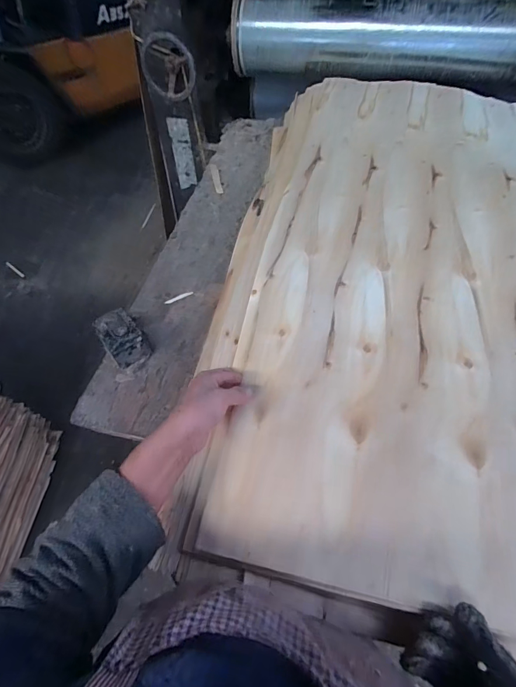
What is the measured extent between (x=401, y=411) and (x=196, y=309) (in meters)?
0.492

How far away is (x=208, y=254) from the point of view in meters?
0.872

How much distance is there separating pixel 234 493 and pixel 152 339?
42.5cm

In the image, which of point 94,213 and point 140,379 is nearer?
point 140,379

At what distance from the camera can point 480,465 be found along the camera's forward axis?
0.393m

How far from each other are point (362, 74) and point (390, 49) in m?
0.093

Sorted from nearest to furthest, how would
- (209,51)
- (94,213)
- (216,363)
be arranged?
1. (216,363)
2. (209,51)
3. (94,213)

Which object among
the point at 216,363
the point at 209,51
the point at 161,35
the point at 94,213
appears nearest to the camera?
the point at 216,363

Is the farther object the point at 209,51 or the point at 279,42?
the point at 209,51

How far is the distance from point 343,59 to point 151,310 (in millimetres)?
971

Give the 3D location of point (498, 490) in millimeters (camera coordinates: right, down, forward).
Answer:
(266, 163, 379)

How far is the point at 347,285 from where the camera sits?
55.9 centimetres

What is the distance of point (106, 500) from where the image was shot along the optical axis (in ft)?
1.045

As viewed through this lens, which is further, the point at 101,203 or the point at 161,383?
the point at 101,203

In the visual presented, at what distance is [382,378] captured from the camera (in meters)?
0.468

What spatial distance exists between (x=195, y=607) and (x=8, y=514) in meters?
1.117

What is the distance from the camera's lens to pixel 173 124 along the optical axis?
1.148 m

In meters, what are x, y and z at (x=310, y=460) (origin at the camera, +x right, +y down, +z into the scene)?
(0.063, 0.140, 0.411)

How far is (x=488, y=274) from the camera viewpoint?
1.849ft

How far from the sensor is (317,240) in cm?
61.3

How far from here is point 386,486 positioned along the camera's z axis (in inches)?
15.39

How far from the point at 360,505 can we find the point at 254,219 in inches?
23.32

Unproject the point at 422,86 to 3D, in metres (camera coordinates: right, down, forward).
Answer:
(0.445, -0.696, 0.928)
